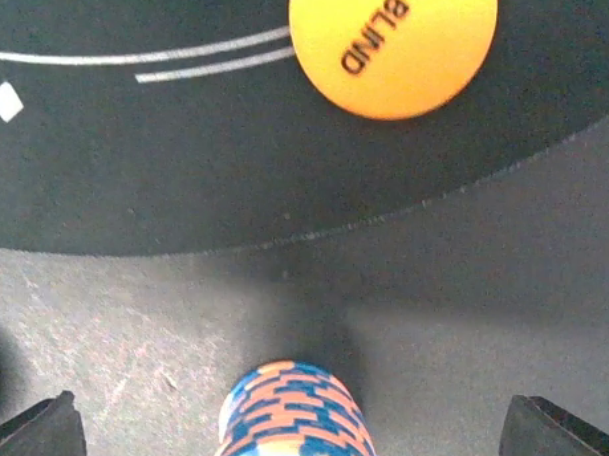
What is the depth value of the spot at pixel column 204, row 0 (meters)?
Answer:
0.128 meters
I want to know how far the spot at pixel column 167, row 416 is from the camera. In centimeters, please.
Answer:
14.7 centimeters
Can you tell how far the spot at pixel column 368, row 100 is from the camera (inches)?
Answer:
5.0 inches
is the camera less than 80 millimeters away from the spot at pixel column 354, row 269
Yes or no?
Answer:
no
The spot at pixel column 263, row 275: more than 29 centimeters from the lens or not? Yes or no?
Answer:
no
